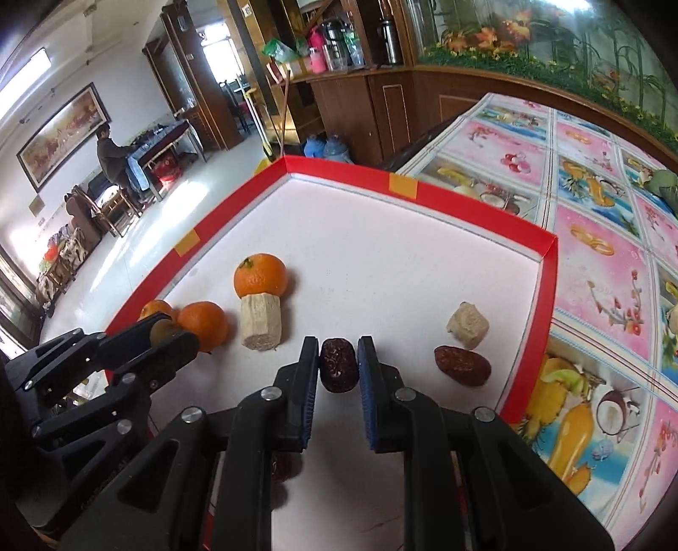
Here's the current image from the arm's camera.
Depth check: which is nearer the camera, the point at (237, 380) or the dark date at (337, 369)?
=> The nearer one is the dark date at (337, 369).
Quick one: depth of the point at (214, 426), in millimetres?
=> Somewhere near 66 millimetres.
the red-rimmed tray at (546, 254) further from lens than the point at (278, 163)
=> no
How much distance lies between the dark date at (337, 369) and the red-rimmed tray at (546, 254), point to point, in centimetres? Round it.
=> Looks like 16 centimetres.
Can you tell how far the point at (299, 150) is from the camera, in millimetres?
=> The depth is 1873 millimetres.
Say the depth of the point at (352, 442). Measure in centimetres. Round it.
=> About 11 centimetres from the camera.
